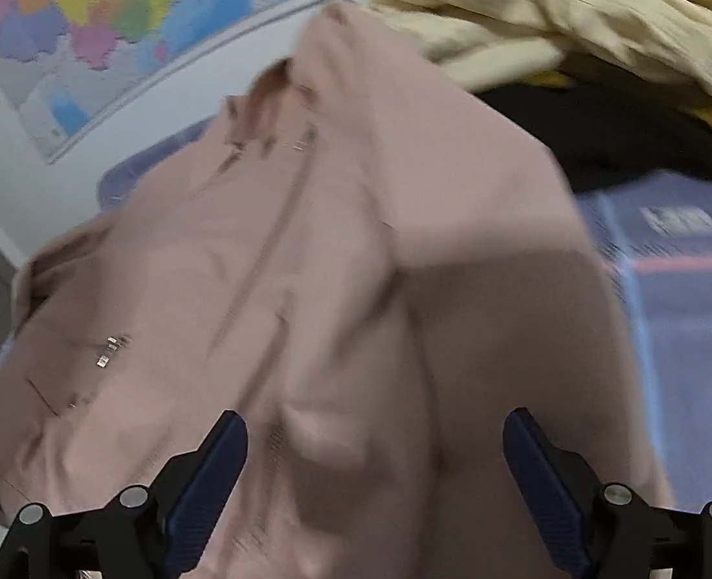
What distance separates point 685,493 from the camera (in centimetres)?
11.2

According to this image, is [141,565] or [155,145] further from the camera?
[155,145]

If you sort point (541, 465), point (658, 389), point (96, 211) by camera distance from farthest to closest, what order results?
point (96, 211), point (658, 389), point (541, 465)

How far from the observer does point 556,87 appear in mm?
227

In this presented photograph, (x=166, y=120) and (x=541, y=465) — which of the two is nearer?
(x=541, y=465)

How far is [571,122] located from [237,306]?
25.3 cm

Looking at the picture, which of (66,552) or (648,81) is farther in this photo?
(648,81)

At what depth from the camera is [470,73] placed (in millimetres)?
253

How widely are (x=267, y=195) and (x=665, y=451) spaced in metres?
0.324

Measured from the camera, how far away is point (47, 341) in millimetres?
308

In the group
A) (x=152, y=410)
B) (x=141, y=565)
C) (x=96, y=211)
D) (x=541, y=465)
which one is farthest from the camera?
(x=96, y=211)

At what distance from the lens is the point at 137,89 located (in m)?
0.511

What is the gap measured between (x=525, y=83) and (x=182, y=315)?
0.304 m

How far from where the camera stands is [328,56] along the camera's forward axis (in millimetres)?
257

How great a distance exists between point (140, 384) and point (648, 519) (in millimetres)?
293

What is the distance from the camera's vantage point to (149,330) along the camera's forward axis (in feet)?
0.947

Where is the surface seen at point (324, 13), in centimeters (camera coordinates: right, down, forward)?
(-2.6, -21.0, 25.3)

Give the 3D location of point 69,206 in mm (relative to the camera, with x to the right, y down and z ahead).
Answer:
(-747, -229, 837)

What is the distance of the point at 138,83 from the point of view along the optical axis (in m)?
0.502

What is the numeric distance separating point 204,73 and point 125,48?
15.5cm

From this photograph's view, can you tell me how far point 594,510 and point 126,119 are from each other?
2.486 feet

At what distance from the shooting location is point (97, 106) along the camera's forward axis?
0.556 m

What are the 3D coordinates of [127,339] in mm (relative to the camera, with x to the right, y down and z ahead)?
(-191, 39, 294)
